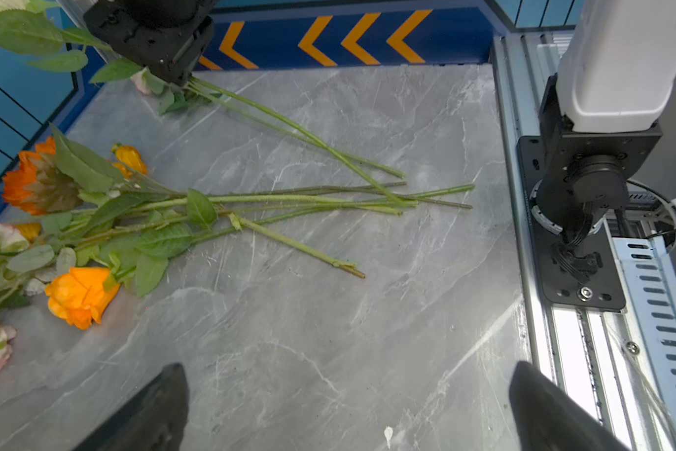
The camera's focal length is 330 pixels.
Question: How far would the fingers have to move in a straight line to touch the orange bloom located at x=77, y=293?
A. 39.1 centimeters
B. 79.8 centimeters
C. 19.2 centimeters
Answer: A

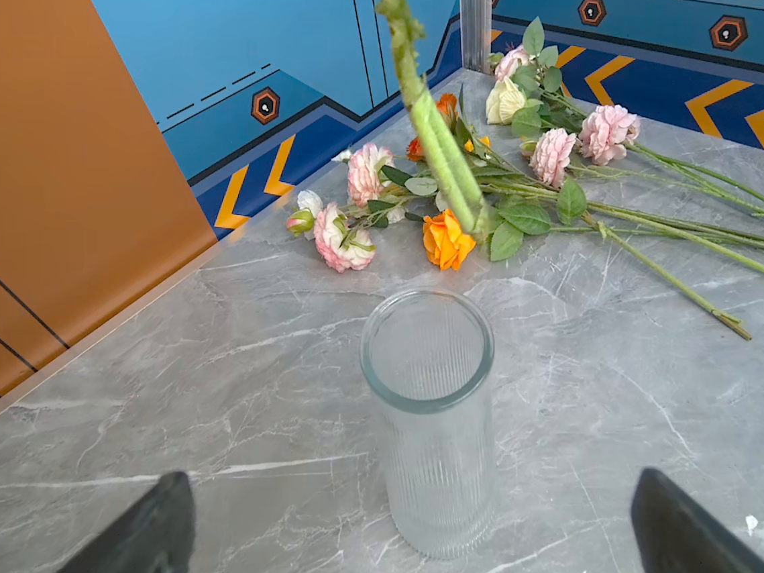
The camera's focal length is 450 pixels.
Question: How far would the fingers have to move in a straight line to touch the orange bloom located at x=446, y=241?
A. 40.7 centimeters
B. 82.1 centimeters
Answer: A

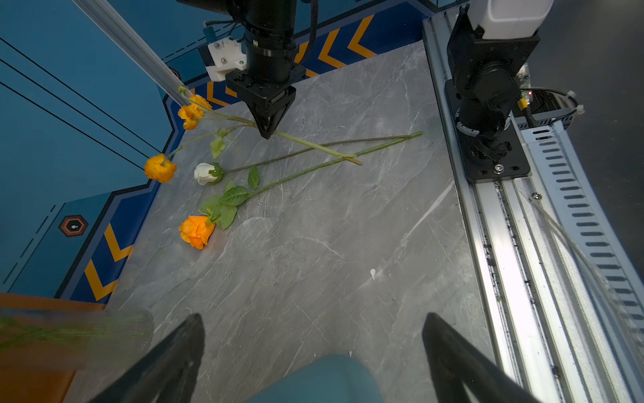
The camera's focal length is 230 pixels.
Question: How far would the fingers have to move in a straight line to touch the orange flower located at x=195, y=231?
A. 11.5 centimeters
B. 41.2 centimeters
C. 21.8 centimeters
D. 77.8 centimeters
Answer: B

